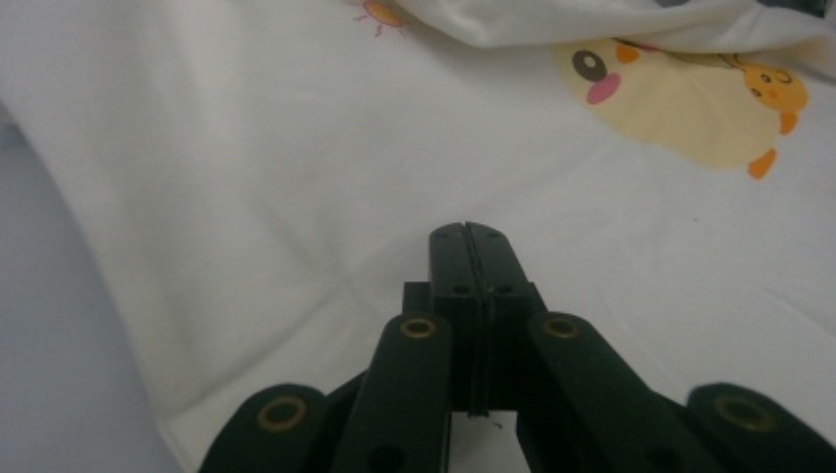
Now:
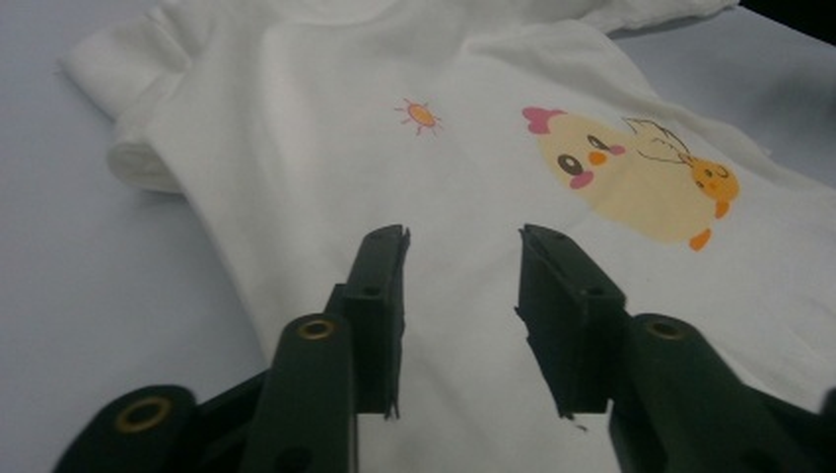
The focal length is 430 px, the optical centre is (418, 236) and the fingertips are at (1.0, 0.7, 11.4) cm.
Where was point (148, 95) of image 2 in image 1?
out of view
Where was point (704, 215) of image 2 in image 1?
[766, 132]
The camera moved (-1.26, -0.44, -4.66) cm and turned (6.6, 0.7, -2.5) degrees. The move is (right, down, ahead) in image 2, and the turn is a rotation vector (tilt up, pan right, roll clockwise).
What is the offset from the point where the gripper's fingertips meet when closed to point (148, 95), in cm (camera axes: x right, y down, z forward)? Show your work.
In image 1: out of view, so can't triangulate
Estimated depth: about 16.0 cm
Right of the camera: about -10.2 cm
Down from the camera: about -5.3 cm
Offset = (right, down, depth) - fingertips = (-10.2, -5.3, 16.0) - (1.0, 0.7, 11.4) = (-11.2, -6.0, 4.6) cm
Would closing now pinch that exact spot? no
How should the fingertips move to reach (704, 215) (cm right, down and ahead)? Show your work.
In image 1: (766, 132)
Lens distortion: small
Without the rotation = (766, 132) rotated by (-6.6, -0.7, 2.5) degrees = (754, 199)
Parallax in x = 754 - 704 = 50 px
Pixels from centre = 754 - 418 = 336 px
Depth = (focal length * move right - pixels from centre * move ahead) / parallax = (430 * (-1.26) - 336 * (-4.66)) / 50 = (-541.8 - (-1565.76)) / 50 = 1023.96 / 50 = 20.5 cm
Right of the camera: about 13.8 cm
Down from the camera: about -1.0 cm
Offset = (right, down, depth) - fingertips = (13.8, -1.0, 20.5) - (1.0, 0.7, 11.4) = (12.8, -1.7, 9.1) cm
Would closing now pinch that exact spot? no
